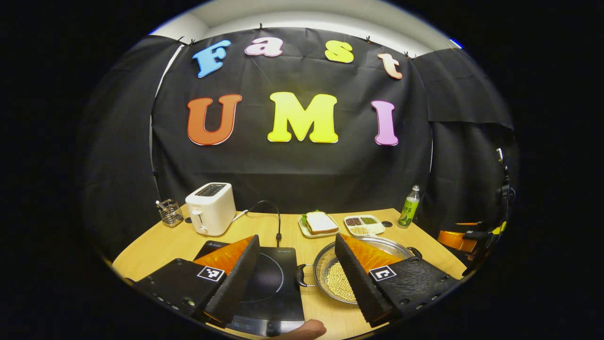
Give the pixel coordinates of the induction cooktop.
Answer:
(269, 288)

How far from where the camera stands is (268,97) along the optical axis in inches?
25.96

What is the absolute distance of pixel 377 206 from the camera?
73.8 centimetres

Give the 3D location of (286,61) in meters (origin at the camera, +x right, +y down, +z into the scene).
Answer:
(-0.077, -0.704, 0.624)

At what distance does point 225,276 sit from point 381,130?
86.2 centimetres

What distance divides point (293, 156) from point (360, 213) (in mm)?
443

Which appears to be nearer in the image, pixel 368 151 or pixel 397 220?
pixel 397 220

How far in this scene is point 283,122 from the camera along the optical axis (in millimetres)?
691

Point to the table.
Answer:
[156, 245]

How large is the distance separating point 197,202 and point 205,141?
0.413 m

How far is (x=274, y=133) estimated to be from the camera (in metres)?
0.696

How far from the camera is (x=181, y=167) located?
2.059 ft

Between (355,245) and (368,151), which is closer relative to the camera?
(355,245)

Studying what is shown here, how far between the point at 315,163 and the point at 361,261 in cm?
64.8

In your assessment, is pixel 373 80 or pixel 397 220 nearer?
pixel 397 220

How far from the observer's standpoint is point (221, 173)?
0.685 m

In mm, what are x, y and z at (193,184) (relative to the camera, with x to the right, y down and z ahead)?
(-577, 76, 662)

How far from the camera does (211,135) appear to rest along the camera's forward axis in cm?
64.0

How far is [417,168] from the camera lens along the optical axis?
2.422 feet
